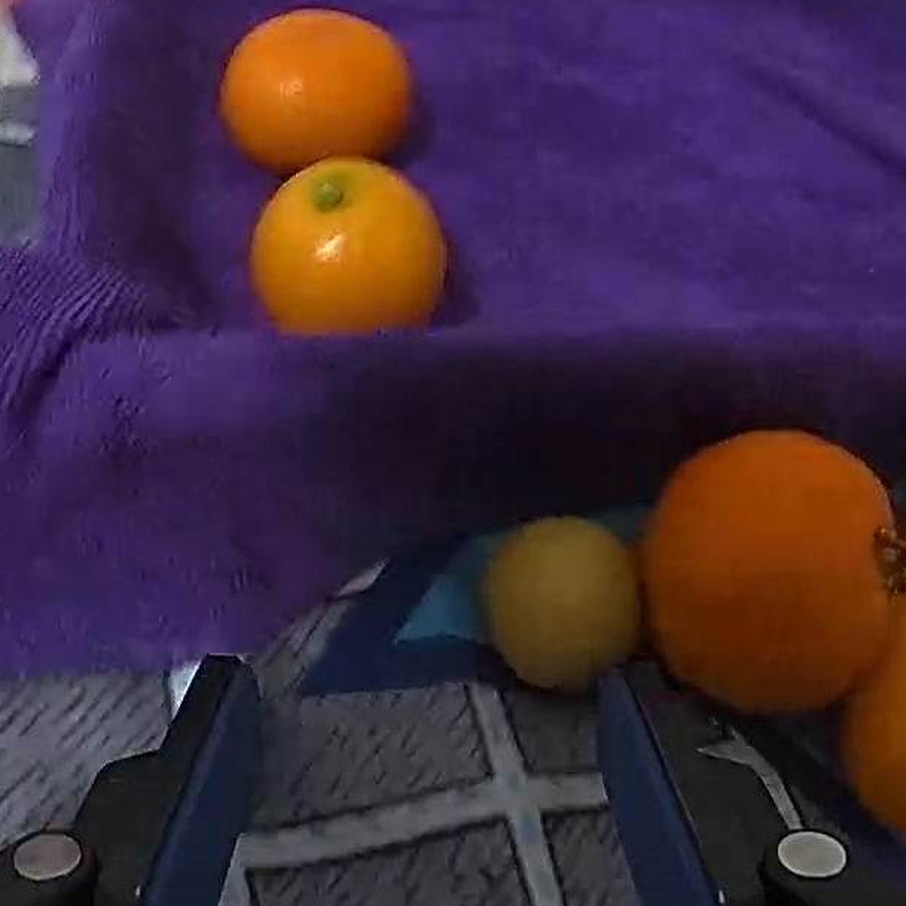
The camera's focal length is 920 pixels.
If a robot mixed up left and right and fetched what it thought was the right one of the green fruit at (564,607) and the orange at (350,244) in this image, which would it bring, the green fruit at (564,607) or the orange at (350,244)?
the orange
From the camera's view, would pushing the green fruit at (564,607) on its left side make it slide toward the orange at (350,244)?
no
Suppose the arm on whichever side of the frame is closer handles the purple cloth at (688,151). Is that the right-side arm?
yes
